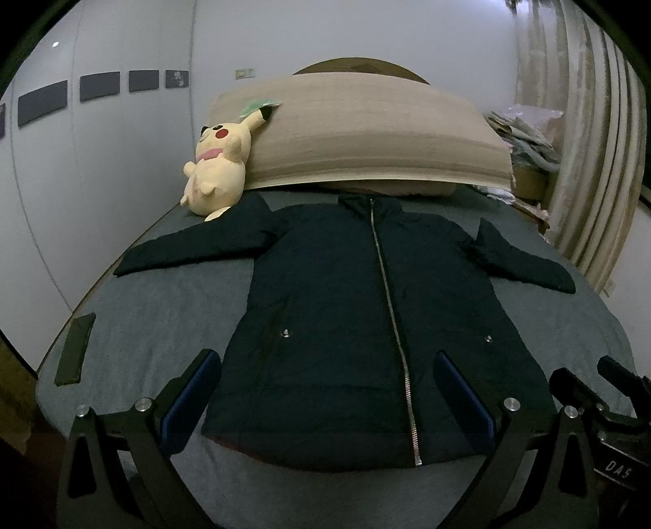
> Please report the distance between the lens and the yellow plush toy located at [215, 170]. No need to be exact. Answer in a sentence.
The estimated depth of the yellow plush toy located at [215, 170] from the camera is 59 cm.
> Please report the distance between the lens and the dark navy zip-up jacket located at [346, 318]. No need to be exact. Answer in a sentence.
The estimated depth of the dark navy zip-up jacket located at [346, 318] from the camera is 36 cm.
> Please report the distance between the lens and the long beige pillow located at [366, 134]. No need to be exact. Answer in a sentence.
The estimated depth of the long beige pillow located at [366, 134] from the camera is 68 cm.
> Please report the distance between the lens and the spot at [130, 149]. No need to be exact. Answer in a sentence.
The estimated depth of the spot at [130, 149] from the camera is 101 cm.
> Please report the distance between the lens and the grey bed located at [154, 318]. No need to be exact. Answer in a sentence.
The estimated depth of the grey bed located at [154, 318] from the camera is 35 cm.
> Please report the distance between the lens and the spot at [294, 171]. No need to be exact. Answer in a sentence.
The estimated depth of the spot at [294, 171] from the camera is 76 cm.
